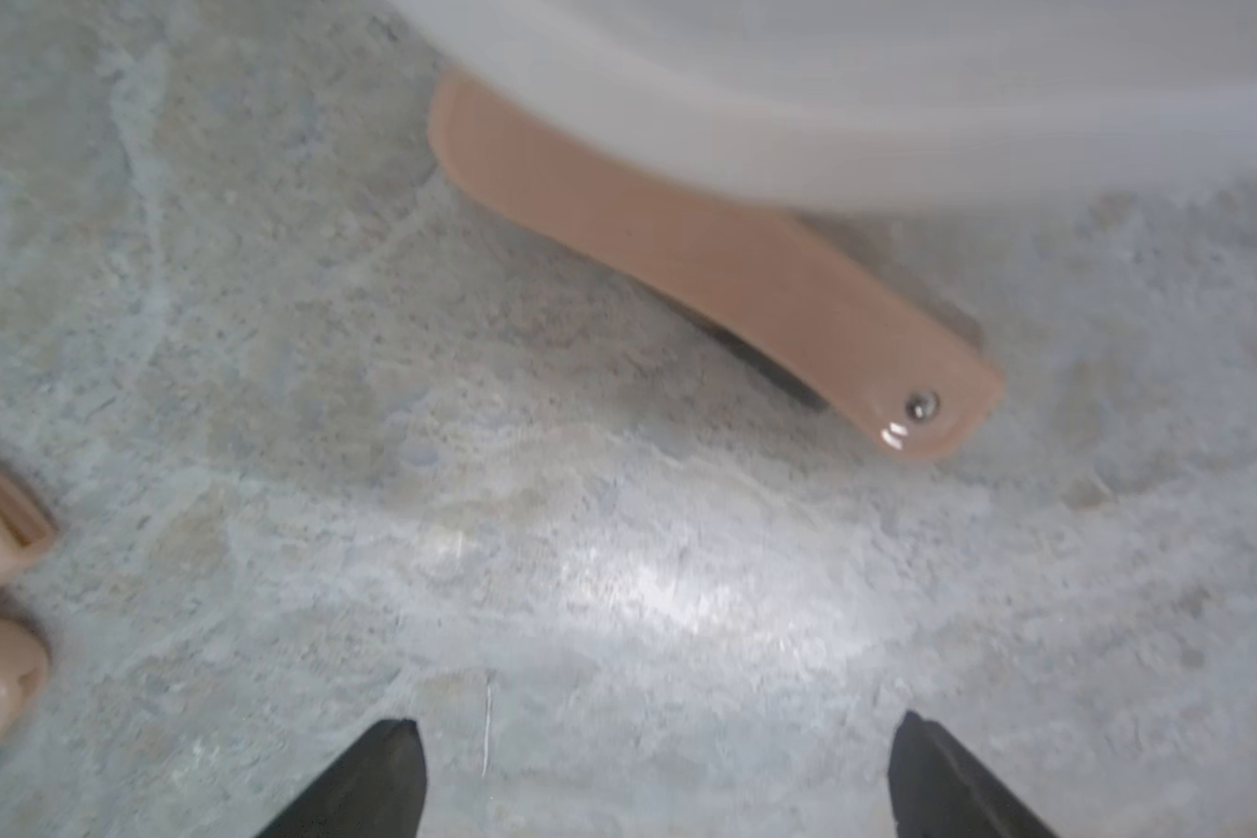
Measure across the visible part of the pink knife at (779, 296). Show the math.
True size ≈ 9.9 cm
Edge pixels: (436, 88), (984, 420)
Apparent size = √((984 − 436)² + (420 − 88)²) = 641 px
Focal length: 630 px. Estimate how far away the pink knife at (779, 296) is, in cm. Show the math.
Distance = focal length × true size / apparent size = 630 × 9.9 / 641 = 9.7 cm
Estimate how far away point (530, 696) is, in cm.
13.1
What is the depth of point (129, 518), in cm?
11.8
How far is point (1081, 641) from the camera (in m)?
0.13
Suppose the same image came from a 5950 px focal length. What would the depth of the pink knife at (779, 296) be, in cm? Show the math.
Distance = focal length × true size / apparent size = 5950 × 9.9 / 641 = 91.9 cm
